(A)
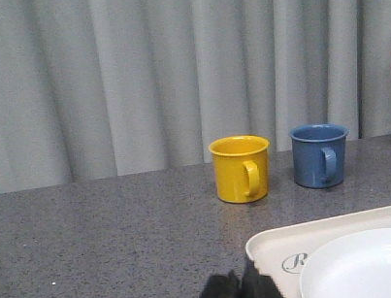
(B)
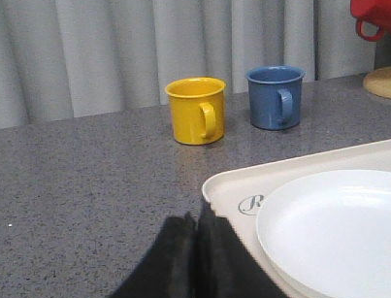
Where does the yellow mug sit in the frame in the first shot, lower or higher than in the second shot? Lower.
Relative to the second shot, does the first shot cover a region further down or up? Up.
